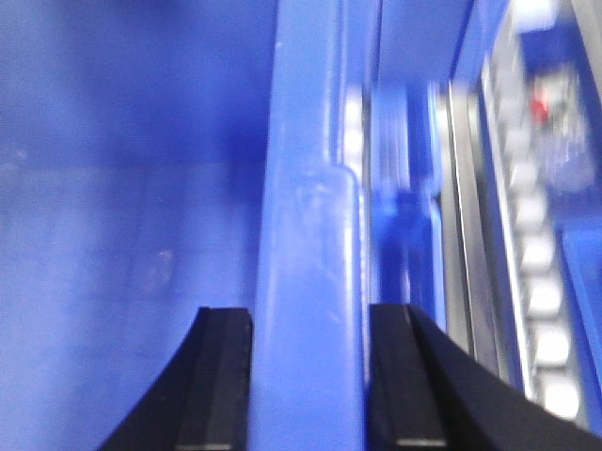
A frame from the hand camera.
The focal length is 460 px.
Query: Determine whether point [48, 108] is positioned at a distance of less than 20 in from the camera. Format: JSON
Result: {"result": true}
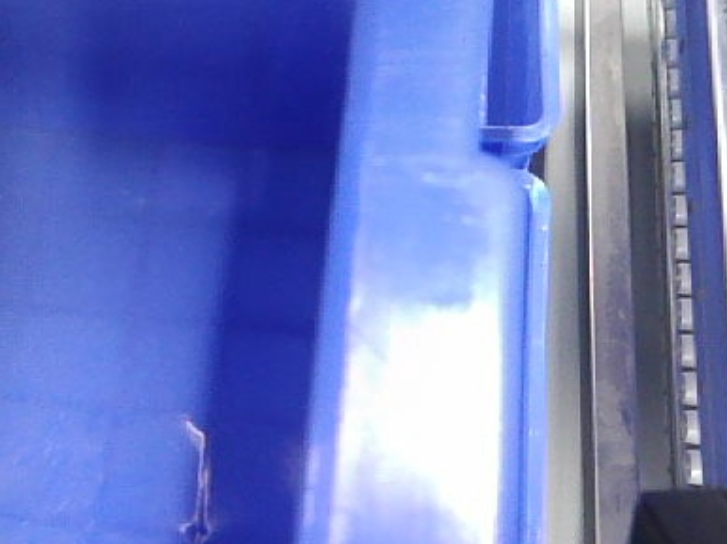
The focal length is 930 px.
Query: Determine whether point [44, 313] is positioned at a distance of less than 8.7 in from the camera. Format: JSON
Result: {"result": false}
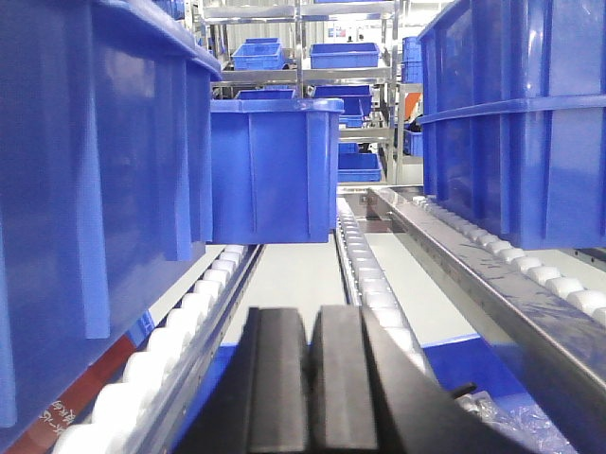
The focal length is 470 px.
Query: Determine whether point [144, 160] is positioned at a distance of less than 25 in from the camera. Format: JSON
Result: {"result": true}
